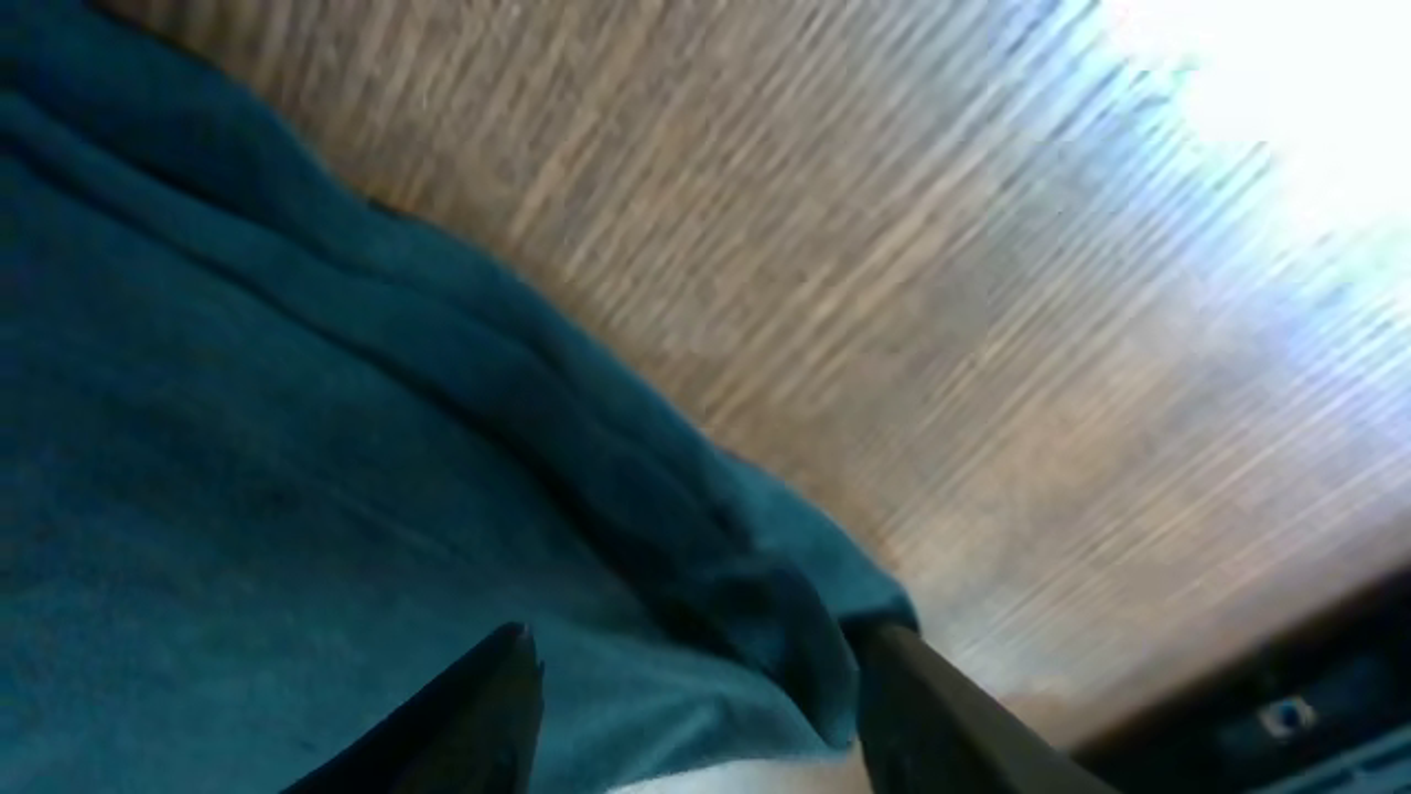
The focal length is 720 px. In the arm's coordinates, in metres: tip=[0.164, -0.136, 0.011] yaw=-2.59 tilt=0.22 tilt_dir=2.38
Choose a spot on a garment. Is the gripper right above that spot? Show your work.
Garment: pixel (345, 466)
Going straight down, the gripper lands at: (691, 542)
Gap right in the picture: about -0.048 m
Gap up in the picture: about 0.017 m
Picture right, in the arm's axes = (cos(yaw), sin(yaw)) = (cos(-2.59), sin(-2.59)) = (-0.852, -0.524)
Picture up, in the arm's axes = (-sin(yaw), cos(yaw)) = (0.524, -0.852)
Move = gap right * picture right + gap up * picture up = -0.048 * (-0.852, -0.524) + 0.017 * (0.524, -0.852) = (0.050, 0.011) m
New position = tip + move = (0.164, -0.136) + (0.050, 0.011) = (0.214, -0.125) m
Distance to move = sqrt(0.050^2 + 0.011^2) = 0.051 m
Lined up (within 0.02 m)? 0.051 >= 0.02, so no
